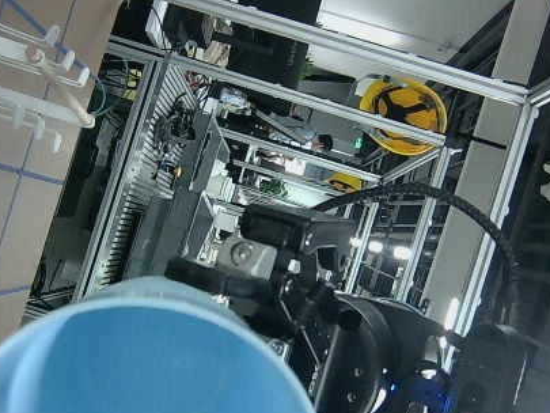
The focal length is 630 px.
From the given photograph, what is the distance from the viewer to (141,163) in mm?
2090

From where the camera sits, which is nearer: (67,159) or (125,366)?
(125,366)

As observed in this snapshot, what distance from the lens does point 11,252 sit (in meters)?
1.195

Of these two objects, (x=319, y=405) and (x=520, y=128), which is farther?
(x=520, y=128)

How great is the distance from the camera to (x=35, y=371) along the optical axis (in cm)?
15.8

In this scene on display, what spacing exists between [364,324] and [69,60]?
64.6 cm

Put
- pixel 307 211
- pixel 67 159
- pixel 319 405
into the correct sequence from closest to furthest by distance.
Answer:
pixel 307 211 < pixel 319 405 < pixel 67 159

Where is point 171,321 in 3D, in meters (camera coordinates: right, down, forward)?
(-0.032, 0.035, 0.190)

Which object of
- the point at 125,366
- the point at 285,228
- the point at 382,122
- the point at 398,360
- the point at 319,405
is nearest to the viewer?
the point at 125,366

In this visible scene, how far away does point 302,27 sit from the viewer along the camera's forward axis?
1.380 metres

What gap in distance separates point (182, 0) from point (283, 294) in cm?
126.5

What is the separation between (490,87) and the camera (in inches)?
54.89

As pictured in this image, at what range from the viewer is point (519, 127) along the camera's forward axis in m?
1.391

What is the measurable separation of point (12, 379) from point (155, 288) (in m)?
0.040

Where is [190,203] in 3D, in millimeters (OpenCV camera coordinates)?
(-303, -12, 2256)

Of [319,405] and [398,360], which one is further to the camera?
[398,360]

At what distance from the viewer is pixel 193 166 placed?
2501 mm

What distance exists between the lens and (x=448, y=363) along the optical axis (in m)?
0.354

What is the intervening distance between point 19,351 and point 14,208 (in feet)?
3.617

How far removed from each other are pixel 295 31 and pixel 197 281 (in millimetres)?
1257

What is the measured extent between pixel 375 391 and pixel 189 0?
4.063 feet

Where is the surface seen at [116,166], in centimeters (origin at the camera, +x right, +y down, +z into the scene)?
(-50.8, -12.8, 200.1)

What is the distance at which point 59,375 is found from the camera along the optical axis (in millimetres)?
170
